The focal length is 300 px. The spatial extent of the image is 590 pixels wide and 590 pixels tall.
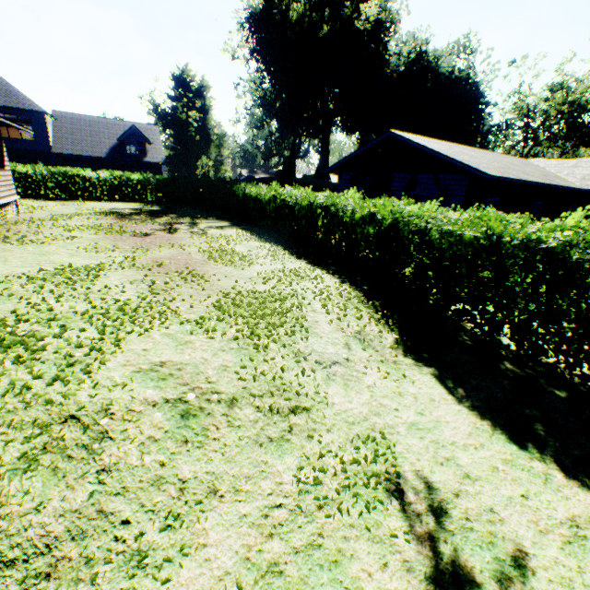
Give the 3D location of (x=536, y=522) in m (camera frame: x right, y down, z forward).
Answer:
(2.87, 2.70, 3.50)

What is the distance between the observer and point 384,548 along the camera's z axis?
10.2 ft

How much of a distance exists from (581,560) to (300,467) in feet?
10.3

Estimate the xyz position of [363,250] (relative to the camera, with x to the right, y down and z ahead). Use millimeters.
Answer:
(2266, -1475, 9734)

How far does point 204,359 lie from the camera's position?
4.79 m

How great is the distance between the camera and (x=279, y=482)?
3703 mm

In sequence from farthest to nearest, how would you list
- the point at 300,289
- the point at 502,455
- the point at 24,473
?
1. the point at 300,289
2. the point at 502,455
3. the point at 24,473

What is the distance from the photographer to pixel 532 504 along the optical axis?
3703mm

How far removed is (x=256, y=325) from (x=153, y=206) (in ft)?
70.4

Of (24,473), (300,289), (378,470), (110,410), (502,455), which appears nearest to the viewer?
(24,473)

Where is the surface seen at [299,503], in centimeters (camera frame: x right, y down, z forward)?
(5, 242, 342)

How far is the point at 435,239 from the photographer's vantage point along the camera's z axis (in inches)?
296

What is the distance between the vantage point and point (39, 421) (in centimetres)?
343

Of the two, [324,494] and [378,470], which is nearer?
[324,494]

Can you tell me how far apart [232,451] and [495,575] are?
3.06m

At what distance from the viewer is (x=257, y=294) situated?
23.9 feet

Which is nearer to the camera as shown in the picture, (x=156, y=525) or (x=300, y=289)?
(x=156, y=525)

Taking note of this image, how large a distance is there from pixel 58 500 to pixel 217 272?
20.8ft

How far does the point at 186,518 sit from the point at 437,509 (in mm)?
2923

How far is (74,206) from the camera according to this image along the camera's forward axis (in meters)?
20.3

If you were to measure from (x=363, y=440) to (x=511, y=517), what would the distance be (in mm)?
1852

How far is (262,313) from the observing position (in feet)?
20.4

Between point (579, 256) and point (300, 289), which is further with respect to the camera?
point (300, 289)
